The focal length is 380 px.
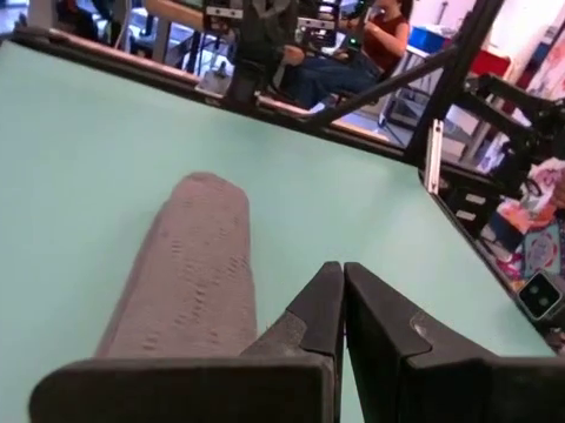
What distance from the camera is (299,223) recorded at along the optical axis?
0.468 metres

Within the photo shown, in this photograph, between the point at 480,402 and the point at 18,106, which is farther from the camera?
the point at 18,106

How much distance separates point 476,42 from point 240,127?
48.1 centimetres

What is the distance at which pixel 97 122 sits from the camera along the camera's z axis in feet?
1.775

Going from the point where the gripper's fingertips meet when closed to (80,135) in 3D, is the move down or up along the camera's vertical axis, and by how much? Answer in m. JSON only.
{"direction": "up", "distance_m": 0.116}

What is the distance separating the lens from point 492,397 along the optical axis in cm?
3.5

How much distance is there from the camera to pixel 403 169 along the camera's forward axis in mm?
772

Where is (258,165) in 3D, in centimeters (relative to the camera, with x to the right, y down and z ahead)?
(-3.5, -7.0, 58.0)

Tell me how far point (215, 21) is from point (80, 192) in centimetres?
30.0

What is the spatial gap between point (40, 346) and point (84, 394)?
256mm

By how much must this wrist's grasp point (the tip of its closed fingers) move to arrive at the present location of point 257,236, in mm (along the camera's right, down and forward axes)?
(-44, 8, 313)

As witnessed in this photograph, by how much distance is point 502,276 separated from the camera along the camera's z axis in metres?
0.481

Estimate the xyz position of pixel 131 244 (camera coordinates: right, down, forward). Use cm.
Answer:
(-13.6, 3.0, 35.3)

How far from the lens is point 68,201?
1.244 ft

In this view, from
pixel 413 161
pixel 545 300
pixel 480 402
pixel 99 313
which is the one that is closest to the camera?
pixel 480 402

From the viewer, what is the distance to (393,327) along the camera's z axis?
6.6cm

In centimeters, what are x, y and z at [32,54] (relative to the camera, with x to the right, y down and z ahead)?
(-43.2, -27.2, 68.6)

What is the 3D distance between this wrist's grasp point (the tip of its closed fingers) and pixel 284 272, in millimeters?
275

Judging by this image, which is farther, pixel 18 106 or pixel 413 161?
pixel 413 161

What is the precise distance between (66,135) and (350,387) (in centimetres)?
44.4

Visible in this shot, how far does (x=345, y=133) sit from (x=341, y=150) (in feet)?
0.222

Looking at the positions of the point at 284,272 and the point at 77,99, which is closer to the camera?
the point at 284,272

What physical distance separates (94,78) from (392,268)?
23.61 inches

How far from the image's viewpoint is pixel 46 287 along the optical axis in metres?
0.286

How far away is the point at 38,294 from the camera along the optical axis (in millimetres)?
279

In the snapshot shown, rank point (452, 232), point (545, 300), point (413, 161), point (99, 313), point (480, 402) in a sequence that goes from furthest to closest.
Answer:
point (413, 161), point (452, 232), point (545, 300), point (99, 313), point (480, 402)

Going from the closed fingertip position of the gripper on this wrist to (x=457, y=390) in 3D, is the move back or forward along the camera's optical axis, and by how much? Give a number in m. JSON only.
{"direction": "back", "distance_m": 0.068}
